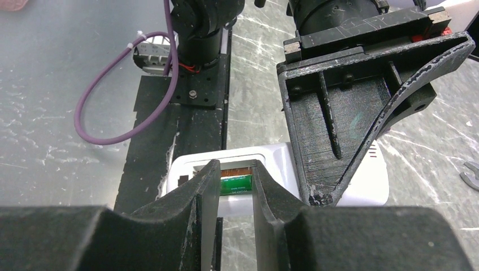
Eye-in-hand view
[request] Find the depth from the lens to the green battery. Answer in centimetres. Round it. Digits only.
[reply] 15
